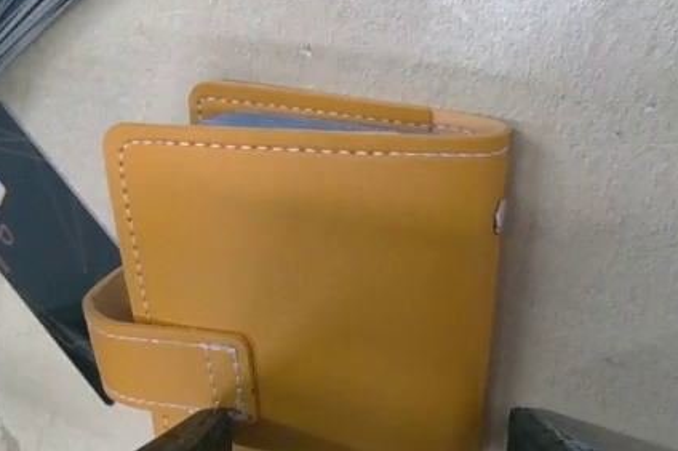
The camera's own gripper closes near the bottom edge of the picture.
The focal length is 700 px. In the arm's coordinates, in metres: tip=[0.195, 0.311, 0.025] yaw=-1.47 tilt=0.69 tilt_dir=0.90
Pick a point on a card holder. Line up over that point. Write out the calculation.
Card holder: pixel (295, 306)
Where the gripper would land: (367, 431)
Error right in the picture ≈ -0.009 m
Error up in the picture ≈ 0.030 m
Picture right, in the arm's axes = (cos(yaw), sin(yaw)) = (cos(-1.47), sin(-1.47)) = (0.101, -0.995)
Picture up, in the arm's axes = (-sin(yaw), cos(yaw)) = (0.995, 0.101)
Move = error right × picture right + error up × picture up = -0.009 × (0.101, -0.995) + 0.030 × (0.995, 0.101) = (0.029, 0.012) m
New position = tip + move = (0.195, 0.311) + (0.029, 0.012) = (0.224, 0.323) m
Distance to move = √(0.029² + 0.012²) = 0.031 m
Lined up to begin with (within 0.02 m)? 0.031 ≥ 0.02, so no
